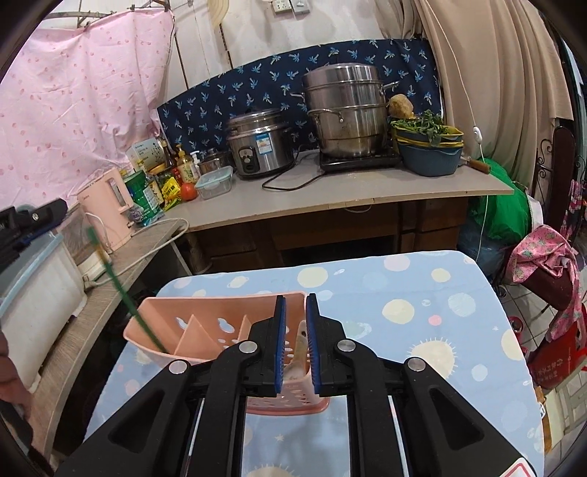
nearer item, the surface at (196,320) vs the surface at (425,83) ... The surface at (196,320)
depth reading for the surface at (202,344) ... 0.215 m
the pink perforated utensil caddy at (206,330) distance to camera ... 0.223 m
sensor-to-surface at (256,232) distance ... 0.771 m
the surface at (326,309) depth value ... 0.331 m
